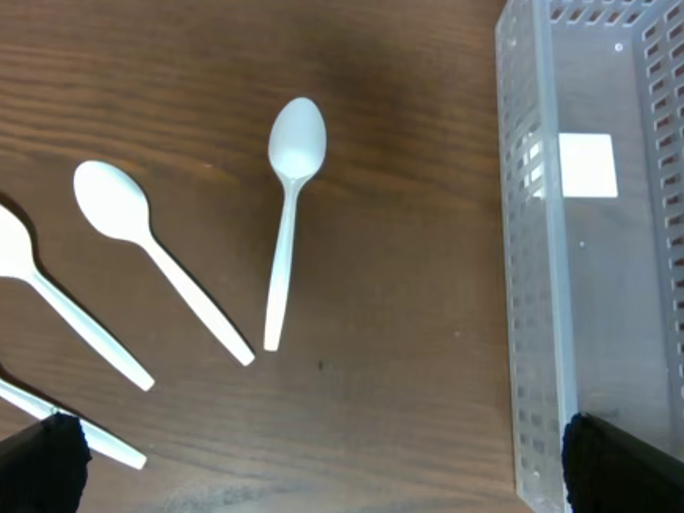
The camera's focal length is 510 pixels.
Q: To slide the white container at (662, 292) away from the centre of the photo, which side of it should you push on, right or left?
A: left
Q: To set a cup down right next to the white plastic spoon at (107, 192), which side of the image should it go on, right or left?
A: left
